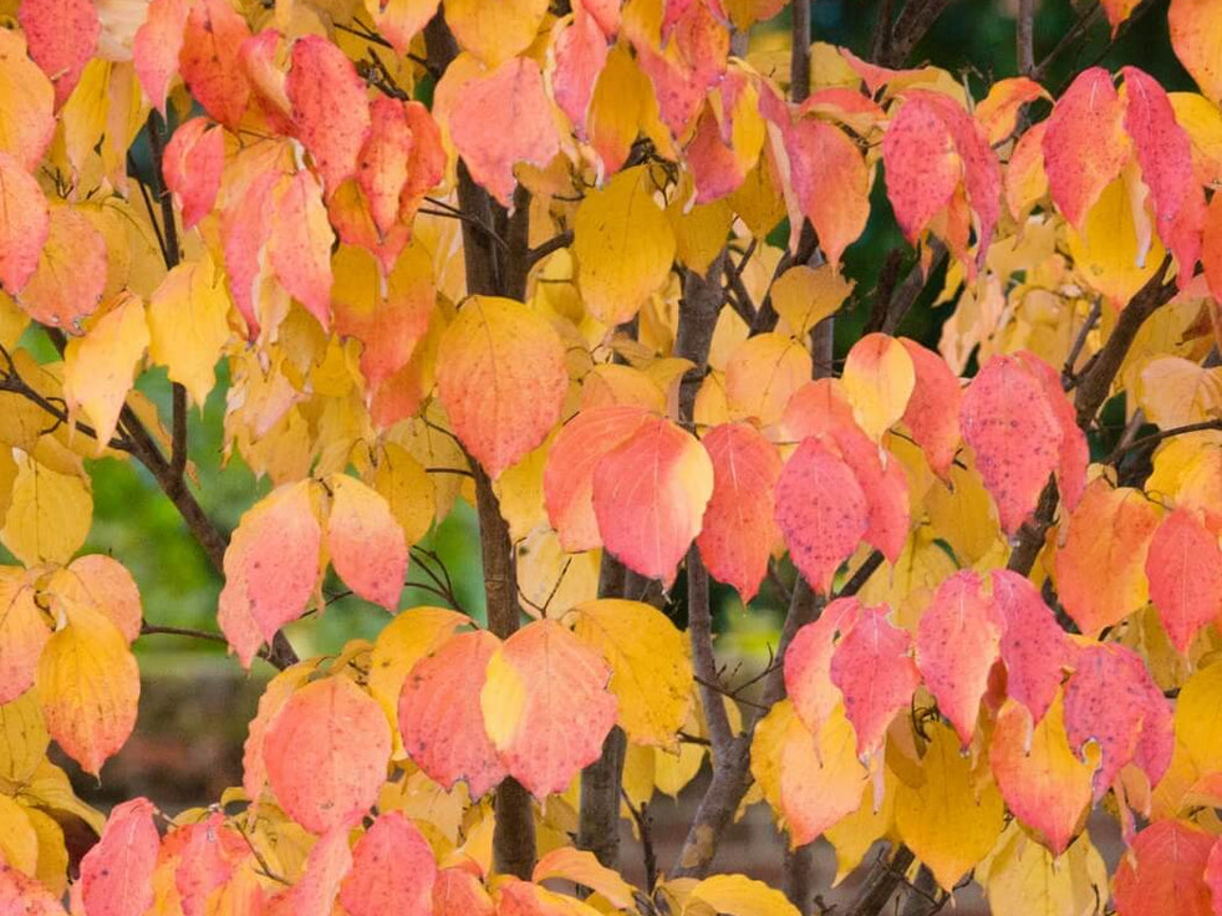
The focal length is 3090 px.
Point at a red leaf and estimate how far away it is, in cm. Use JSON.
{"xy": [1165, 168], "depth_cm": 148.3}
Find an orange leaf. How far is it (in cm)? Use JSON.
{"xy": [502, 378], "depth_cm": 152.9}
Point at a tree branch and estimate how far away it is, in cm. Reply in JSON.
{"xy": [1094, 403], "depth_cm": 175.9}
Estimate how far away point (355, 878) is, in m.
1.447
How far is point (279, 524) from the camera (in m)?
1.504
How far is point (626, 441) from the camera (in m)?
1.473
